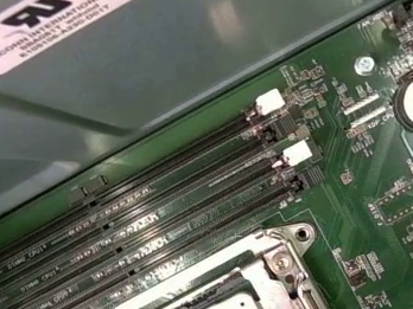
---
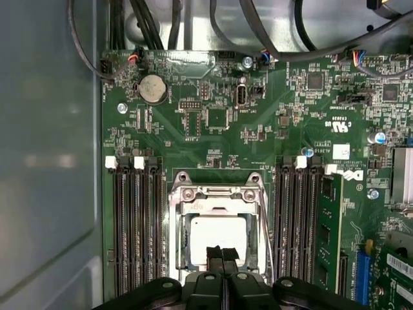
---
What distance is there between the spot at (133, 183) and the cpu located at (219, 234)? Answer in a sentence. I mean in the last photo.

Going straight from the spot at (133, 183) to the cpu located at (219, 234) covers 3.0 in.

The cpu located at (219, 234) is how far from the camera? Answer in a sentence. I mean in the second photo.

The cpu located at (219, 234) has a depth from the camera of 7.5 in.

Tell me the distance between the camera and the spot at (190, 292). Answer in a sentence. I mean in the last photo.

The camera sees the spot at (190, 292) at a depth of 3.9 in.

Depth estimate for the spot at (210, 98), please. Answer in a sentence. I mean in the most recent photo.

Looking through the camera, the spot at (210, 98) is about 7.6 in away.

